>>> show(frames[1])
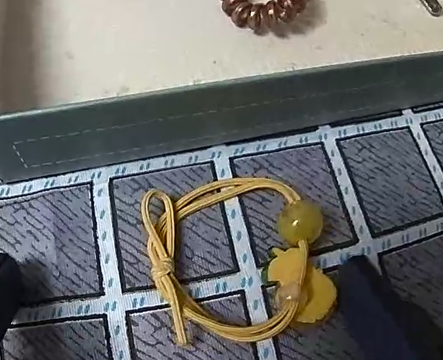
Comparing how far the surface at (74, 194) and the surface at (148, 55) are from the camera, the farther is the surface at (148, 55).
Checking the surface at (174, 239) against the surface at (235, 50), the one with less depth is the surface at (174, 239).
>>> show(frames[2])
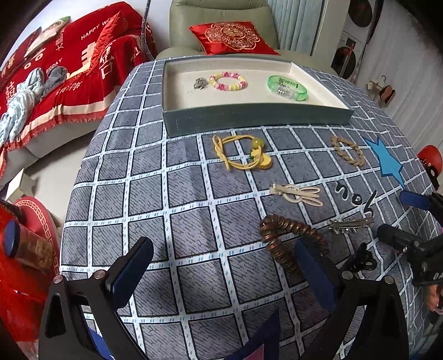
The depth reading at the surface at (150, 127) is 19.0 centimetres.
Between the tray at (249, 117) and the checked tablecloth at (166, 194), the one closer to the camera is the checked tablecloth.
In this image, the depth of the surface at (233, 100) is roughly 21.8 centimetres.
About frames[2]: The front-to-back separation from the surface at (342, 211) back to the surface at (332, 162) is 3.3 centimetres.
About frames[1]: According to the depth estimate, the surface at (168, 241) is 12.1 centimetres from the camera.
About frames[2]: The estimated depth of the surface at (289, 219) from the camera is 12.7 centimetres.
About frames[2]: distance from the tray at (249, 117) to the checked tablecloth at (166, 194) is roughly 12.2 centimetres
